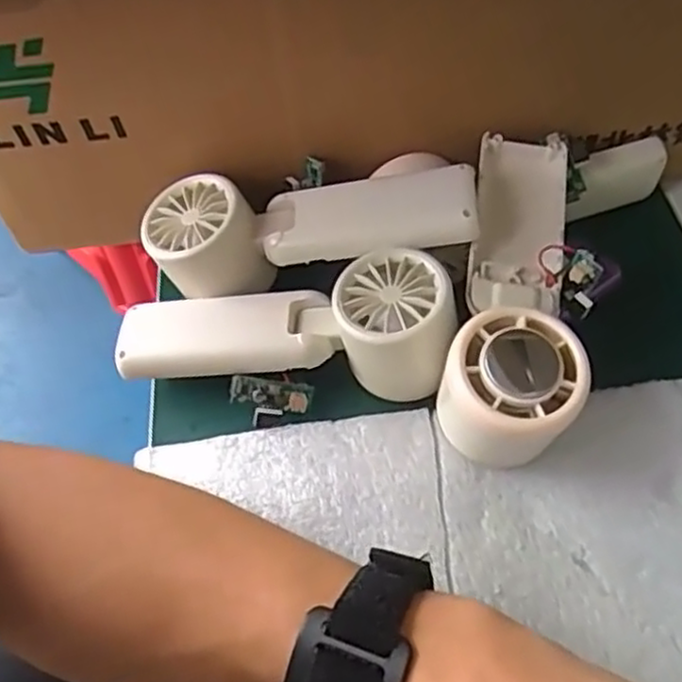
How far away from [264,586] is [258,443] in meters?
0.101

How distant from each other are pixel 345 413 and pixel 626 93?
218 millimetres

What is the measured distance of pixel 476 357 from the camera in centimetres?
29.4

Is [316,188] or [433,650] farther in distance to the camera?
[316,188]

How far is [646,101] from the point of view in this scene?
1.220ft

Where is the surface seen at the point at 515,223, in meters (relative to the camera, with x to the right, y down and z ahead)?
(0.087, -0.059, 0.360)

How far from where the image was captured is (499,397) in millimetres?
287

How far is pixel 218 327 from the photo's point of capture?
360mm

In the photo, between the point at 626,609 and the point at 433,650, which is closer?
the point at 433,650

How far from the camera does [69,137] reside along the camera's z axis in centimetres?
35.6

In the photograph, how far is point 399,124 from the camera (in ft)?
1.216

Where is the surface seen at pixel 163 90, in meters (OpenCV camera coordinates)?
(-0.083, -0.118, 0.337)

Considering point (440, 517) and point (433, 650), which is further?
point (440, 517)

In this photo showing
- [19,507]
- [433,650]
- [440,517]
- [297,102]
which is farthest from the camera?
[297,102]

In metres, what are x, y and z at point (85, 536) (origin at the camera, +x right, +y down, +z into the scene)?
(-0.093, 0.071, 0.268)

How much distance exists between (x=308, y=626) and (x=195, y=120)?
0.240m

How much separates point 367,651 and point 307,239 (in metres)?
0.195

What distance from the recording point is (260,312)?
361 millimetres

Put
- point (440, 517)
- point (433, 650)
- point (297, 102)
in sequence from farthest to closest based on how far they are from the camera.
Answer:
point (297, 102) > point (440, 517) > point (433, 650)

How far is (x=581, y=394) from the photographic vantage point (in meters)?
0.287

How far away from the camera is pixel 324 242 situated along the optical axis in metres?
0.351

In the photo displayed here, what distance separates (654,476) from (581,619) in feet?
0.234
